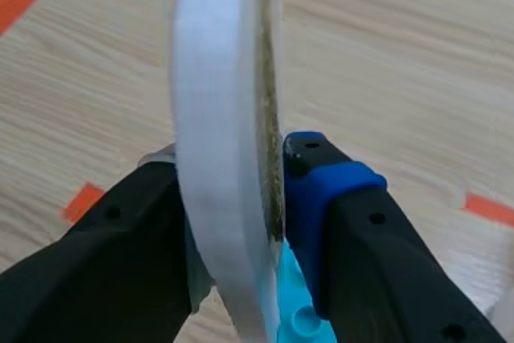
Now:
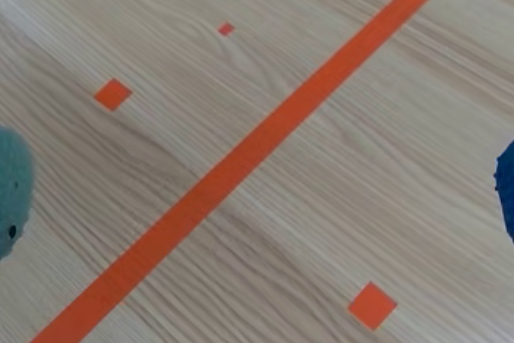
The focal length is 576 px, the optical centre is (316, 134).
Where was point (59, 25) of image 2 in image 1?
out of view
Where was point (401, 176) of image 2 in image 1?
[115, 71]
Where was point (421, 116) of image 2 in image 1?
[133, 10]
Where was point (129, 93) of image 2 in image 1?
out of view
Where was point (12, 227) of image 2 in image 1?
on the gripper
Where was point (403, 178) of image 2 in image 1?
[117, 72]
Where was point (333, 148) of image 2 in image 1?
[33, 60]
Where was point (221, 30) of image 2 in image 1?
out of view
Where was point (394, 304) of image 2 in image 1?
hidden
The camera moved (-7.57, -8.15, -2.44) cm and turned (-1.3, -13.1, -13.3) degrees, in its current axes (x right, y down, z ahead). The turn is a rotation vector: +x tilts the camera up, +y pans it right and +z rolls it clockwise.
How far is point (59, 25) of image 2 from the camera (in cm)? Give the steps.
Match in image 1: out of view, so can't triangulate
Depth ~ 41.2 cm
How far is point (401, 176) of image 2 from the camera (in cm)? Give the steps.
Match in image 1: (115, 71)
Lens distortion: small
Without the rotation = (115, 71) rotated by (1.3, 13.1, 13.3) degrees = (273, 33)
Disparity in y = 33 - 176 = -143 px
Pixels from centre = 33 - 134 = -101 px
Depth = (focal length * move down - pixels from centre * move ahead) / disparity = (576 * (-8.15) - (-101) * (-2.44)) / (-143) = (-4694.4 - 246.44) / (-143) = -4940.84 / (-143) = 34.6 cm
